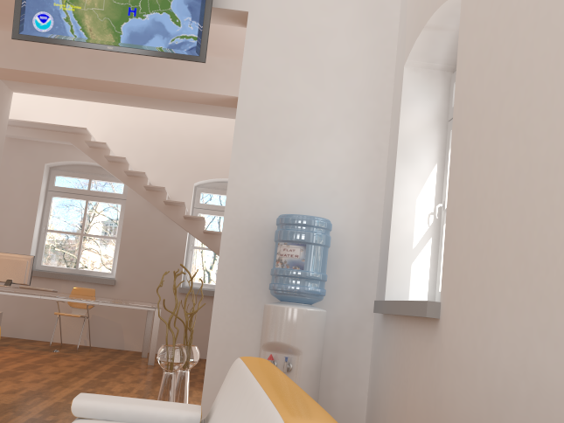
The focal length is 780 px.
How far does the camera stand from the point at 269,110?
5.56 metres

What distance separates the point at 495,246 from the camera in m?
3.17

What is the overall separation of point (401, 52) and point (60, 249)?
9638 millimetres

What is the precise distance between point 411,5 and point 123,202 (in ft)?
25.2

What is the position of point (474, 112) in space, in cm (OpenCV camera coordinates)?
(90, -47, 364)

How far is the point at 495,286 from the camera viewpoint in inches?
123

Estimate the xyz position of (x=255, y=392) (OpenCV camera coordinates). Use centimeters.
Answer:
(-8, 52, 228)

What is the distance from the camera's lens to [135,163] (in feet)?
38.9

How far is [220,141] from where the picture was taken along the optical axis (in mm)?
11998

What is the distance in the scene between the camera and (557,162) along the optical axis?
2648 millimetres

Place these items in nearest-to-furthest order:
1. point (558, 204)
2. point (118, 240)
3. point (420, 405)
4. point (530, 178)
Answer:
point (558, 204)
point (530, 178)
point (420, 405)
point (118, 240)

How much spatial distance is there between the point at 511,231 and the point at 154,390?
16.3 ft

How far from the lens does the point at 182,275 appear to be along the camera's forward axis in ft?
38.5

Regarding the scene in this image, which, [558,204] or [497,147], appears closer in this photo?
[558,204]

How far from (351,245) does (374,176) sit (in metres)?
0.52

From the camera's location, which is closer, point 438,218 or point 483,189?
point 483,189

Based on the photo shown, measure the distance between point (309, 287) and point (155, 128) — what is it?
745cm

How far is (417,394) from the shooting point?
4115 millimetres

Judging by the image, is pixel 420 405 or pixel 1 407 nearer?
pixel 420 405

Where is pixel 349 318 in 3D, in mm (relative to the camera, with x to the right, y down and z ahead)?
(465, 739, 5442)

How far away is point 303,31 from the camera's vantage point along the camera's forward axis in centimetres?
565

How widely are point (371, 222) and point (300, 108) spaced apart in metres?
0.96

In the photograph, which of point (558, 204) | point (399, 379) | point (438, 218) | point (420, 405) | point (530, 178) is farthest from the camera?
point (438, 218)
